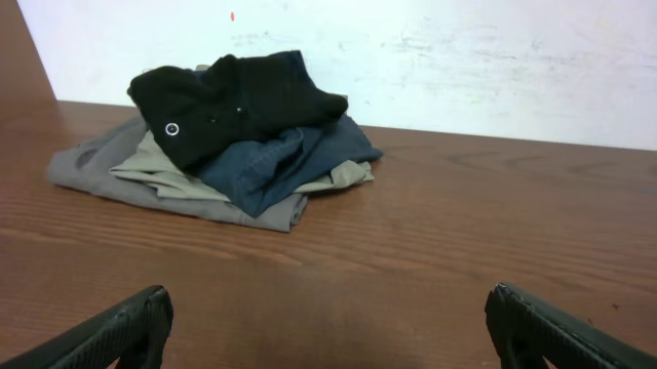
depth order the spot at pixel (515, 167) vs the spot at pixel (306, 150) - farther - the spot at pixel (515, 167)
the spot at pixel (272, 44) / the spot at pixel (273, 128) distance - 0.234 metres
the spot at pixel (324, 282) depth (from camera) - 0.305 metres
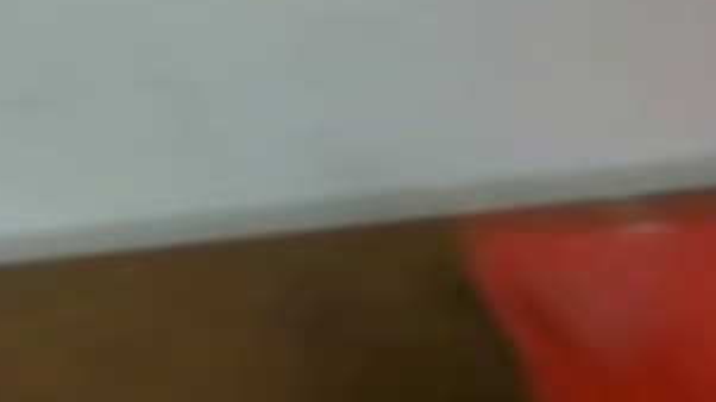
depth order the spot at pixel (505, 160) vs the spot at pixel (398, 362) - farther - the spot at pixel (505, 160)
the spot at pixel (398, 362) / the spot at pixel (541, 220) distance - 0.154 metres
the spot at pixel (391, 236) depth (from camera) - 0.551 metres
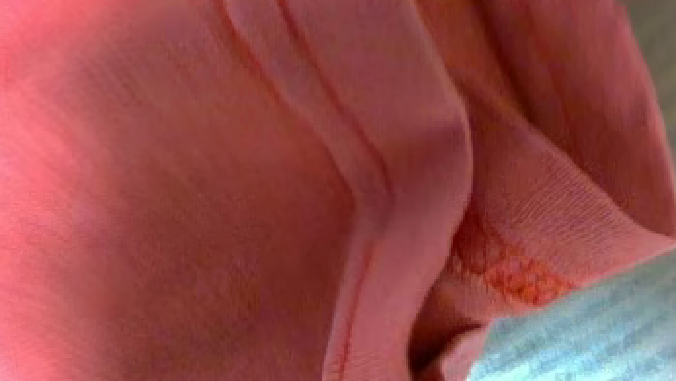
the spot at pixel (172, 254) / the spot at pixel (538, 368) distance - 0.066 metres
the spot at pixel (538, 368) depth (from camera) - 0.107 metres
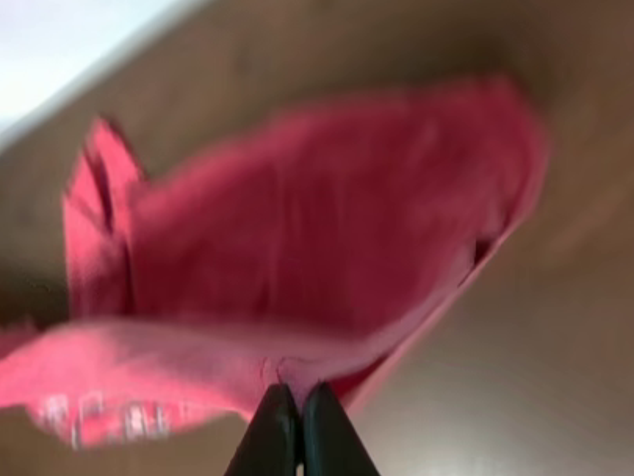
the spot at pixel (315, 223) / the spot at pixel (630, 445) distance - 0.260 metres
the spot at pixel (315, 223) depth (from camera) - 0.407 metres
